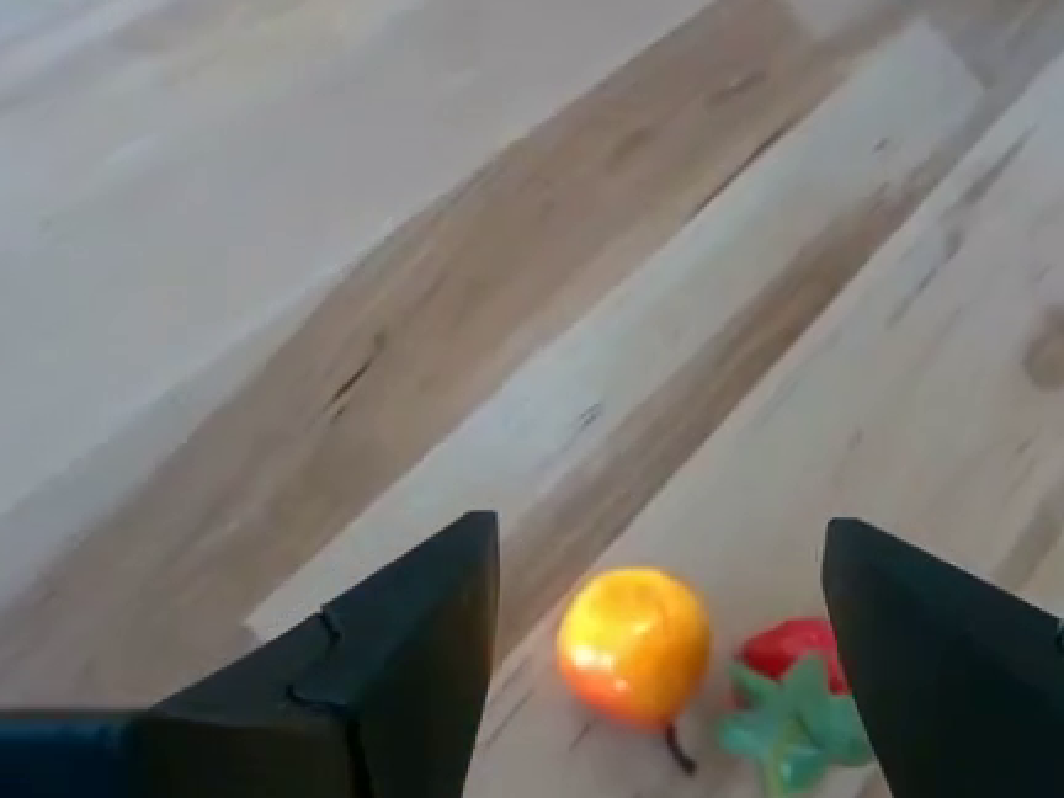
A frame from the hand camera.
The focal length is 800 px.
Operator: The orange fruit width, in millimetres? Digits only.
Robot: 31
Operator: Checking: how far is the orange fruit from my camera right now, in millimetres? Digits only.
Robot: 160
